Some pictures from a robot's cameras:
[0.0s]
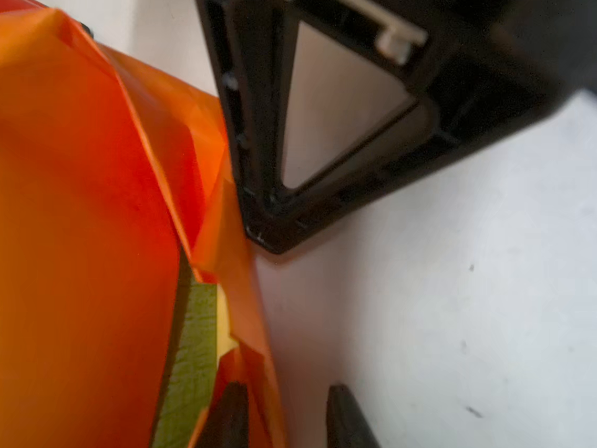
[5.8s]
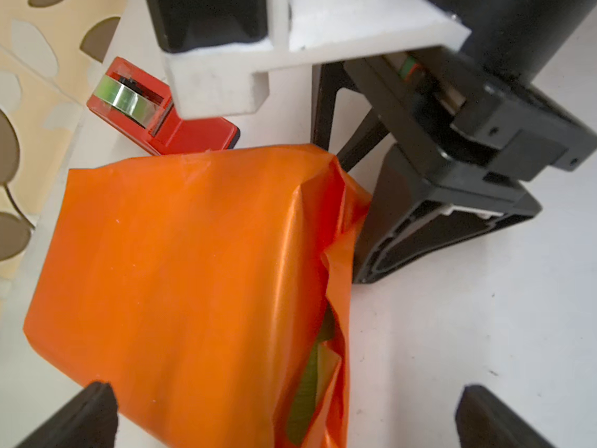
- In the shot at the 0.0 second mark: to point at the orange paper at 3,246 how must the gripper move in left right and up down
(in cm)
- Go 4.9 cm left and 5.5 cm up.
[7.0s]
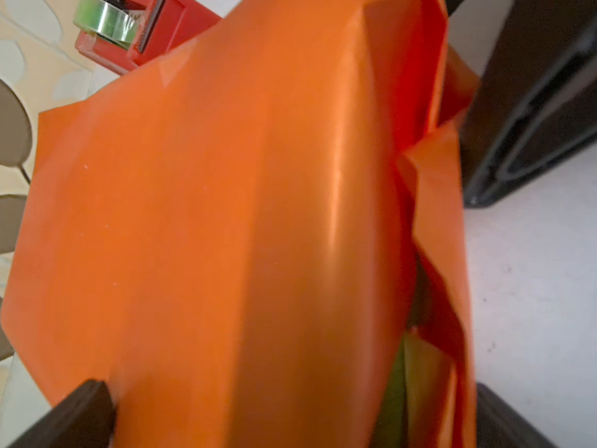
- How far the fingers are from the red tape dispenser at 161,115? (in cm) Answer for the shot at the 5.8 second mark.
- The gap is 22.9 cm.
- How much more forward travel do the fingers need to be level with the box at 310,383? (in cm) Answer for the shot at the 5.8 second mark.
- The box at 310,383 is 4.5 cm ahead.
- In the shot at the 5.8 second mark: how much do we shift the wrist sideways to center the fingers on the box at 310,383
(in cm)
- 1.2 cm right to line up with the box at 310,383.
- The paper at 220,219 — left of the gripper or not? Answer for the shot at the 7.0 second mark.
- Yes
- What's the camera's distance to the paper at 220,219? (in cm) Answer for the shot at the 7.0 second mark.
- It's about 8.4 cm away.
